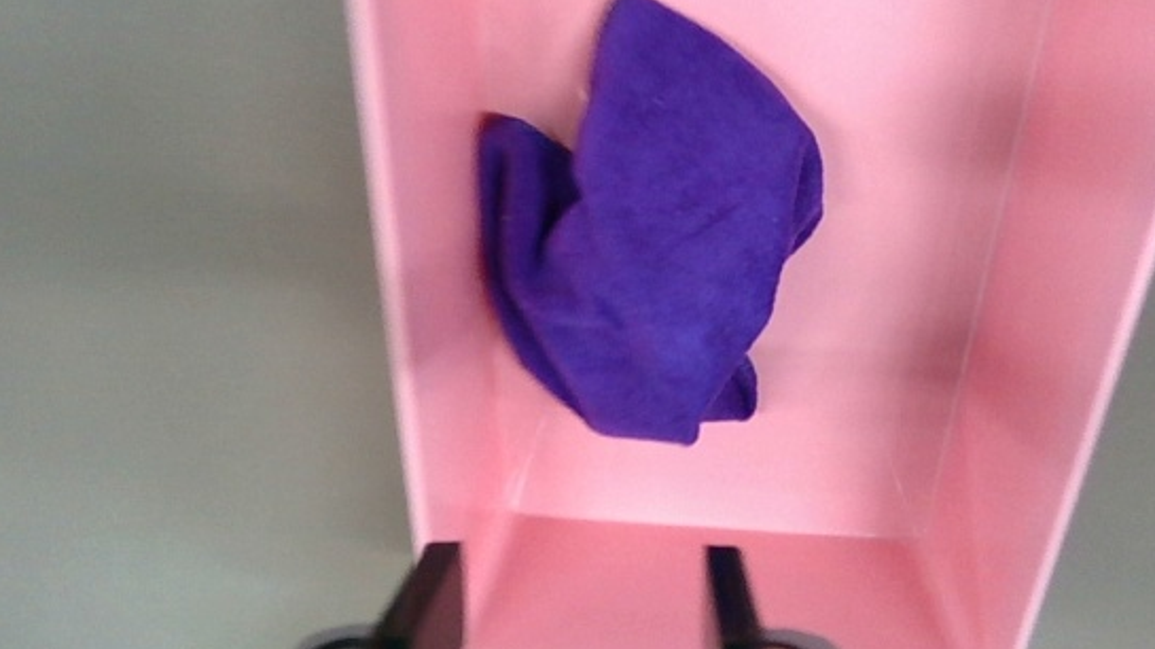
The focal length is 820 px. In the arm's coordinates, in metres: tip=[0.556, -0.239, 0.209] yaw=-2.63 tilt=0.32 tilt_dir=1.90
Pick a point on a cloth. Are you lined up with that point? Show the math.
Cloth: pixel (660, 247)
Going straight down, the gripper lands at: (633, 283)
Error right in the picture ≈ 0.010 m
Error up in the picture ≈ 0.012 m
Picture right, in the arm's axes = (cos(yaw), sin(yaw)) = (cos(-2.63), sin(-2.63)) = (-0.872, -0.490)
Picture up, in the arm's axes = (-sin(yaw), cos(yaw)) = (0.490, -0.872)
Move = error right · picture right + error up · picture up = 0.010 · (-0.872, -0.490) + 0.012 · (0.490, -0.872) = (-0.003, -0.015) m
Target = tip + move = (0.556, -0.239) + (-0.003, -0.015) = (0.553, -0.254) m
Length of the move = √((-0.003)² + (-0.015)²) = 0.015 m
Lined up (within 0.02 m)? 0.015 < 0.02, so yes
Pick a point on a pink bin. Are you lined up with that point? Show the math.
Pink bin: pixel (1145, 206)
Going straight down, the gripper lands at: (633, 283)
Error right in the picture ≈ 0.162 m
Error up in the picture ≈ 0.040 m
Picture right, in the arm's axes = (cos(yaw), sin(yaw)) = (cos(-2.63), sin(-2.63)) = (-0.872, -0.490)
Picture up, in the arm's axes = (-sin(yaw), cos(yaw)) = (0.490, -0.872)
Move = error right · picture right + error up · picture up = 0.162 · (-0.872, -0.490) + 0.040 · (0.490, -0.872) = (-0.122, -0.114) m
Target = tip + move = (0.556, -0.239) + (-0.122, -0.114) = (0.434, -0.353) m
Length of the move = √((-0.122)² + (-0.114)²) = 0.167 m
Lined up (within 0.02 m)? 0.167 ≥ 0.02, so no
